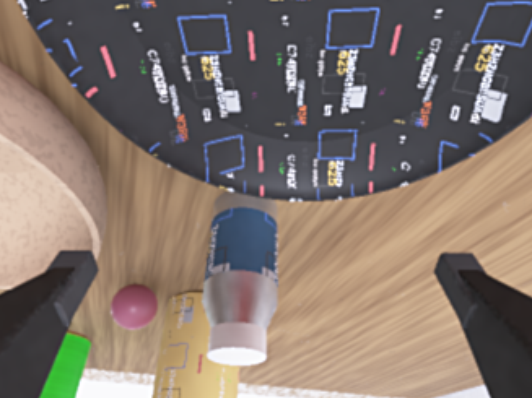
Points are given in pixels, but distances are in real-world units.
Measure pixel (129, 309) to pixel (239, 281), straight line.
16 cm
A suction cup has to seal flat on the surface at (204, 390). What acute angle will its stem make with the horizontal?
0°
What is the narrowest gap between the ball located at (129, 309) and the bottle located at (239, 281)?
11 cm
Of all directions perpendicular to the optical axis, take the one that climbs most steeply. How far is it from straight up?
39°
